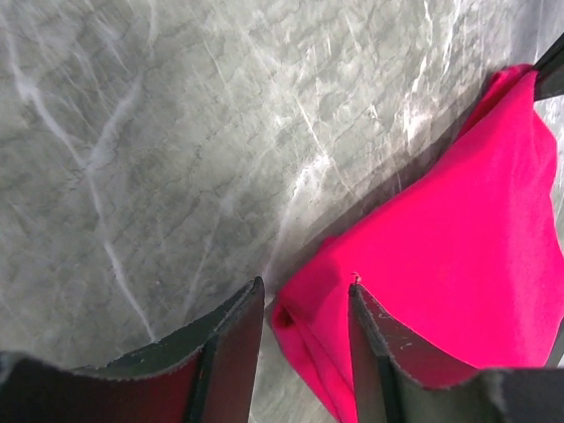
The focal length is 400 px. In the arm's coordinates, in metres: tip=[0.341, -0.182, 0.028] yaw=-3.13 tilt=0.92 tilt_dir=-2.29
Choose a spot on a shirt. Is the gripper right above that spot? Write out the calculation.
Shirt: at (453, 253)
Spot straight below the gripper: (287, 283)
Error right in the image ≈ 0.096 m
Error up in the image ≈ -0.001 m
Image right, in the arm's axes = (cos(yaw), sin(yaw)) = (cos(-3.13), sin(-3.13)) = (-1.000, -0.012)
Image up, in the arm's axes = (-sin(yaw), cos(yaw)) = (0.012, -1.000)
Move = error right × image right + error up × image up = 0.096 × (-1.000, -0.012) + (-0.001) × (0.012, -1.000) = (-0.096, 0.000) m
Target = tip + move = (0.341, -0.182) + (-0.096, 0.000) = (0.245, -0.182) m
Distance to move = √((-0.096)² + 0.000²) = 0.096 m
Lined up (within 0.02 m)? 0.096 ≥ 0.02, so no
